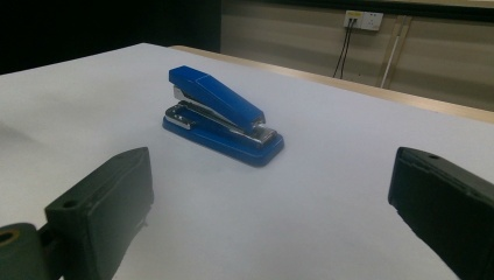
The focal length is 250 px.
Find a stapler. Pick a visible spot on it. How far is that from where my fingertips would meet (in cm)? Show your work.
Where the fingertips would meet: at (266, 154), depth ≈ 11.2 cm
Stapler: at (213, 118), depth ≈ 25.4 cm
Forward = object depth - fingertip depth = 25.4 - 11.2 = 14.2 cm
Right of the fingertips ≈ -4.2 cm
Down from the fingertips ≈ -2.8 cm
Distance = √(forward² + right² + down²) = √(14.2² + (-4.2)² + (-2.8)²) = 15.1 cm
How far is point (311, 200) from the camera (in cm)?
19.5
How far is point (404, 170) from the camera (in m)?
0.074
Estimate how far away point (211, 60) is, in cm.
49.0
